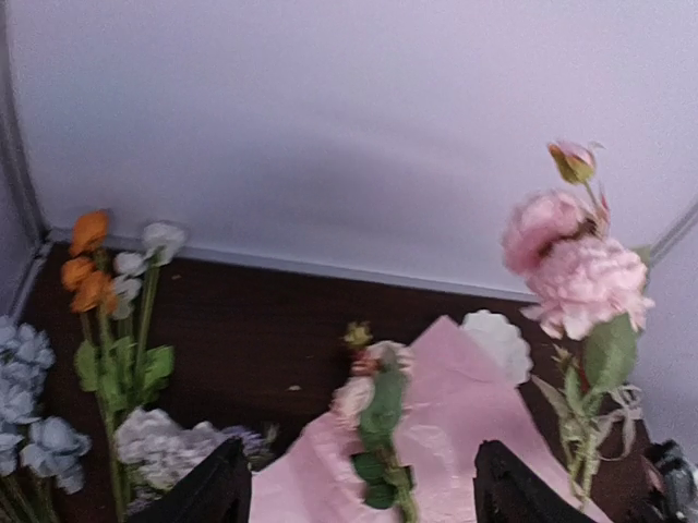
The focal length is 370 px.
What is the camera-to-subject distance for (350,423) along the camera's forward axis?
376mm

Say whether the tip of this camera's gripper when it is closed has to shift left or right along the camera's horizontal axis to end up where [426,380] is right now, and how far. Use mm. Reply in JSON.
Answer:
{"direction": "right", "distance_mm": 85}

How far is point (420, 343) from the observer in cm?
47.7

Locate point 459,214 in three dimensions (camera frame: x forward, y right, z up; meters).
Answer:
(0.529, 0.151, 0.087)

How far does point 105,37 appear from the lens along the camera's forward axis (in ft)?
0.857

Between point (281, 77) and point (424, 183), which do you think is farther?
point (424, 183)

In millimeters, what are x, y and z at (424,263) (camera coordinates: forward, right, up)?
(600, 110, 16)

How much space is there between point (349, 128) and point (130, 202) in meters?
0.304

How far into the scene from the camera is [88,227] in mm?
371

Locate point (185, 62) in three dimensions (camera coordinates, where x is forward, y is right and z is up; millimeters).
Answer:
(308, -177, 217)

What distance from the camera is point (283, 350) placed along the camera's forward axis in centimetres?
44.0

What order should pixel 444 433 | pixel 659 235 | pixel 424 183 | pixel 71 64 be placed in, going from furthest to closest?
pixel 659 235
pixel 424 183
pixel 444 433
pixel 71 64

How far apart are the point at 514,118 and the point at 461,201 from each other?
0.144 m

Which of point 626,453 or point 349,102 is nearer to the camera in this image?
point 349,102

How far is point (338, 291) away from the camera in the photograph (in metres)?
0.533

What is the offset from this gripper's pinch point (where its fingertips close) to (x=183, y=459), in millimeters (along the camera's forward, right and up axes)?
(143, -135, -91)

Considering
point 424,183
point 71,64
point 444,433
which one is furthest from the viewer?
point 424,183

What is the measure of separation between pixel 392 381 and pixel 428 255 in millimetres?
254

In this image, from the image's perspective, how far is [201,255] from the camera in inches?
19.18

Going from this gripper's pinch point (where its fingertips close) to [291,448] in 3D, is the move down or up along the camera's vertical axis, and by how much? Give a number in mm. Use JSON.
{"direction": "down", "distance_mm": 124}

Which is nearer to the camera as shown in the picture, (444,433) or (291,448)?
(291,448)

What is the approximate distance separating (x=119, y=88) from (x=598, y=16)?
1.845ft

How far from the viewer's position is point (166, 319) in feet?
1.329

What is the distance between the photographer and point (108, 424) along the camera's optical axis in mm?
290

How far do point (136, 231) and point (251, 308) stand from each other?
20.6 cm

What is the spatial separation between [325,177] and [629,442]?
29.01 inches

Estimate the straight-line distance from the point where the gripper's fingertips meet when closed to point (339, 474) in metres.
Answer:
0.309
